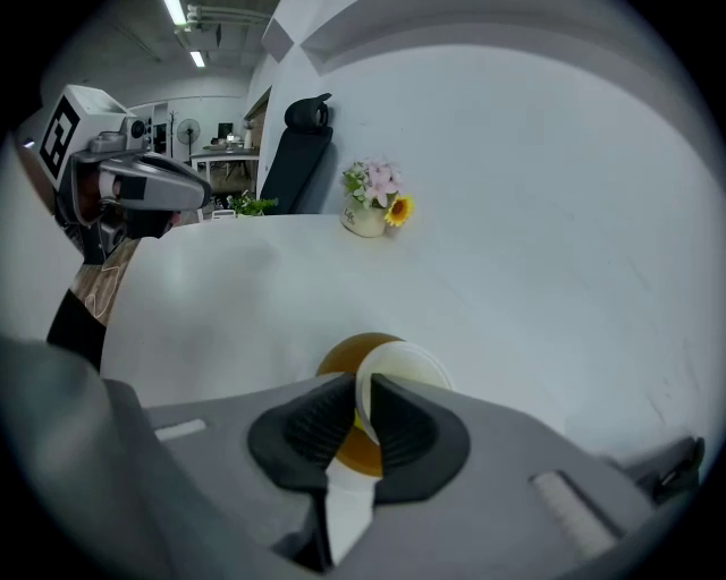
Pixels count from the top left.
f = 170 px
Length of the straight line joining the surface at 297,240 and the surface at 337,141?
about 55.7 cm
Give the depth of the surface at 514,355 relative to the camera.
about 28.5 cm
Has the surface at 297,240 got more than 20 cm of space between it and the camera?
yes
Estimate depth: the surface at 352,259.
about 34.8 cm
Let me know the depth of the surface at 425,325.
about 27.2 cm
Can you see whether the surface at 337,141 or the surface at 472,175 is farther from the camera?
the surface at 337,141
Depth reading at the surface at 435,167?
about 33.5 cm
